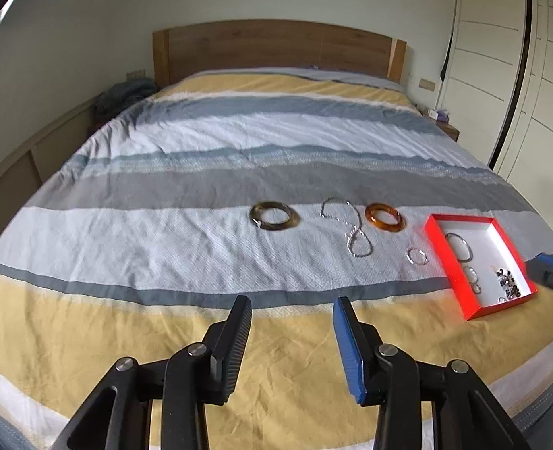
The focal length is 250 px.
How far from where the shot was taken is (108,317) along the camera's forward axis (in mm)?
256

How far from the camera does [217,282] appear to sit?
319 millimetres

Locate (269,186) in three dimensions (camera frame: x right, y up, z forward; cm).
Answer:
(-1.5, 7.6, 49.6)

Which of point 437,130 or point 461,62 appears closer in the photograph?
point 437,130

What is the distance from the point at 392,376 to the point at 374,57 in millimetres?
2039

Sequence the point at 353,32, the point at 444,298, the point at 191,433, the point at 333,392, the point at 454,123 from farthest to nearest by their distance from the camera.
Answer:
the point at 454,123 > the point at 353,32 > the point at 444,298 > the point at 333,392 > the point at 191,433

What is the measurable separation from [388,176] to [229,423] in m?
0.590

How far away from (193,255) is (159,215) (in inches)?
5.14

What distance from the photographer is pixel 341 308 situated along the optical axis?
0.344ft

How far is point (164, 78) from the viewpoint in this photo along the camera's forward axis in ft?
4.821

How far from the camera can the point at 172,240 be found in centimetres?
37.4

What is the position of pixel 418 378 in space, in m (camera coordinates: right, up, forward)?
(0.043, -0.047, 0.056)

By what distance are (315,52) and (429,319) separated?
70.95 inches

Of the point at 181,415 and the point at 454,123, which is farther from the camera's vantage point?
the point at 454,123

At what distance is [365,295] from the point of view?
30.7 centimetres

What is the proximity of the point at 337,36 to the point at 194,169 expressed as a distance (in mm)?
1588

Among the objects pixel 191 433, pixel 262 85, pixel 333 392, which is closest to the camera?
pixel 191 433

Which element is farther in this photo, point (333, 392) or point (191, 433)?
point (333, 392)

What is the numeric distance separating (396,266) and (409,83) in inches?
79.90

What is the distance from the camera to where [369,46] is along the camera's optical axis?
1403mm

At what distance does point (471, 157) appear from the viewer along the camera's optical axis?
79.9cm

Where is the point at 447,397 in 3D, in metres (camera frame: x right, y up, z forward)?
(0.052, -0.052, 0.049)

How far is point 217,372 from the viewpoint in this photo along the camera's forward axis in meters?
0.068
